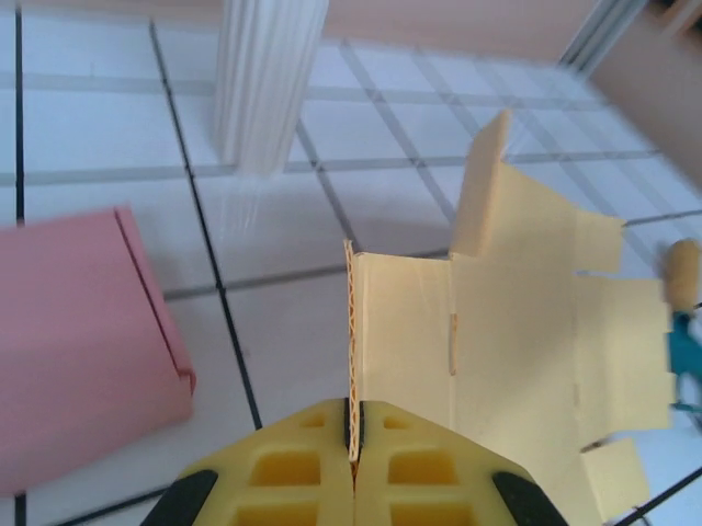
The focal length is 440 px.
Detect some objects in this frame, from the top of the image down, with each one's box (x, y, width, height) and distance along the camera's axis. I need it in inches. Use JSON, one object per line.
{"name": "white fluted column", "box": [215, 0, 113, 175], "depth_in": 9.7}
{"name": "pink box", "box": [0, 209, 195, 286], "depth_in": 6.9}

